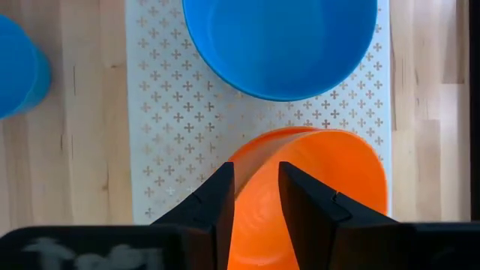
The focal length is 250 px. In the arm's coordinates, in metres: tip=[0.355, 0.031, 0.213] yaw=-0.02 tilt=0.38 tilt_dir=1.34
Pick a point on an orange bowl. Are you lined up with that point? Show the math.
Orange bowl: at (332, 154)
Spot straight below the gripper: (233, 149)
Gap right in the picture: about 0.054 m
Gap up in the picture: about 0.006 m, after correcting for the viewing angle (in raw pixels, the point is below the landing spot)
Picture right, in the arm's axes = (cos(yaw), sin(yaw)) = (cos(-0.02), sin(-0.02)) = (1.000, -0.020)
Picture up, in the arm's axes = (-sin(yaw), cos(yaw)) = (0.020, 1.000)
Move = gap right * picture right + gap up * picture up = 0.054 * (1.000, -0.020) + 0.006 * (0.020, 1.000) = (0.054, 0.005) m
Goal = tip + move = (0.355, 0.031) + (0.054, 0.005) = (0.409, 0.036) m
Length of the move = sqrt(0.054^2 + 0.005^2) = 0.054 m
Lined up (within 0.02 m)? 0.054 >= 0.02, so no
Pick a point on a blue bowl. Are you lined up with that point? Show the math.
Blue bowl: at (283, 47)
Spot straight below the gripper: (233, 149)
Gap right in the picture: about 0.028 m
Gap up in the picture: about 0.085 m
Picture right, in the arm's axes = (cos(yaw), sin(yaw)) = (cos(-0.02), sin(-0.02)) = (1.000, -0.020)
Picture up, in the arm's axes = (-sin(yaw), cos(yaw)) = (0.020, 1.000)
Move = gap right * picture right + gap up * picture up = 0.028 * (1.000, -0.020) + 0.085 * (0.020, 1.000) = (0.030, 0.084) m
Goal = tip + move = (0.355, 0.031) + (0.030, 0.084) = (0.385, 0.115) m
Length of the move = sqrt(0.030^2 + 0.084^2) = 0.089 m
Lined up (within 0.02 m)? 0.089 >= 0.02, so no
